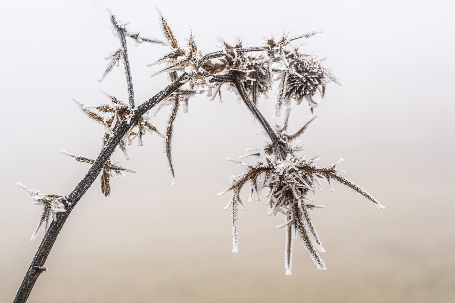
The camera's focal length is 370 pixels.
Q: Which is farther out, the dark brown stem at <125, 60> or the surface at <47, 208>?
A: dark brown stem at <125, 60>
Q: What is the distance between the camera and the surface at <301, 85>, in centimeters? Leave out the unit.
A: 15.0
